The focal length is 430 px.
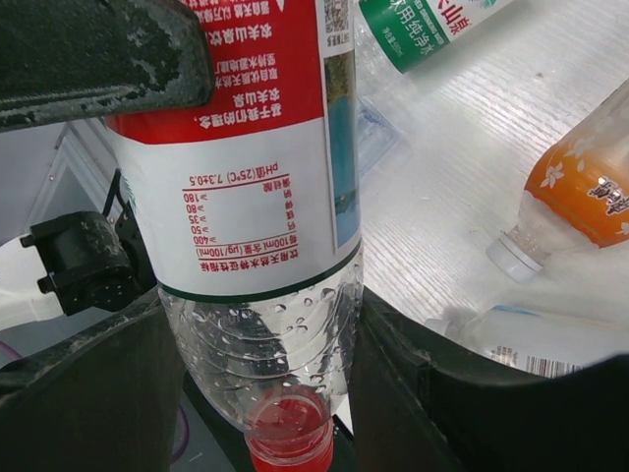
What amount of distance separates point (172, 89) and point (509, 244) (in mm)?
248

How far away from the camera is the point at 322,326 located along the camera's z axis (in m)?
0.104

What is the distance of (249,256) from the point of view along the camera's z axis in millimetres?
88

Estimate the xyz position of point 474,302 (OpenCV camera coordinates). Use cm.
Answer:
(11.6, 4.9, 32.3)

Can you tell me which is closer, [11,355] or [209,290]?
[209,290]

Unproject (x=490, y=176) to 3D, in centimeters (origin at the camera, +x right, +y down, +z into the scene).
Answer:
(12.6, -4.3, 31.7)

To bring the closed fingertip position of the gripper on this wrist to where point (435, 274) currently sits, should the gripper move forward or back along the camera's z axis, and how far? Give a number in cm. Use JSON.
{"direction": "forward", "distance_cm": 18.8}

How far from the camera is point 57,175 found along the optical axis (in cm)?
59.9

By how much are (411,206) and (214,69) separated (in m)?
0.289

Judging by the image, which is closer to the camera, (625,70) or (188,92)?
(188,92)

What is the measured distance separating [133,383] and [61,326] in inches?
24.71

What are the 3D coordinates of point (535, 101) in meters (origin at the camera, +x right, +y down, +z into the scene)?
(0.150, -0.092, 0.303)

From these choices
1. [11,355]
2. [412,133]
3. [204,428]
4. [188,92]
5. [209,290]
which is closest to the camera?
[188,92]

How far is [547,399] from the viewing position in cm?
4.5

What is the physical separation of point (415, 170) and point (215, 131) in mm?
286

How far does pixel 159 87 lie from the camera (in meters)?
0.069

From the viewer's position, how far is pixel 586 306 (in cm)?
29.0

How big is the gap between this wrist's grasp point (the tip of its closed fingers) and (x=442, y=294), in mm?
219

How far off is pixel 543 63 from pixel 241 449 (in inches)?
16.72

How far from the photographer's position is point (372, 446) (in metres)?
0.103

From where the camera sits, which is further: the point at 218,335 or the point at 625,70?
the point at 625,70

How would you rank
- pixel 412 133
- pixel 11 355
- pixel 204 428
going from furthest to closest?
1. pixel 11 355
2. pixel 204 428
3. pixel 412 133

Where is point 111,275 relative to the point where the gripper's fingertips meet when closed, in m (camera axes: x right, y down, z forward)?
(-0.158, 0.017, 0.202)

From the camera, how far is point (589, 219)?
0.781 ft

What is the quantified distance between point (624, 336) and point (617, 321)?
45mm

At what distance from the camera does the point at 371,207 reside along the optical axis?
0.361 meters

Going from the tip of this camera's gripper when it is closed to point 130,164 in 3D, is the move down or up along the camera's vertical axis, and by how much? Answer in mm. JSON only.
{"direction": "up", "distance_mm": 32}
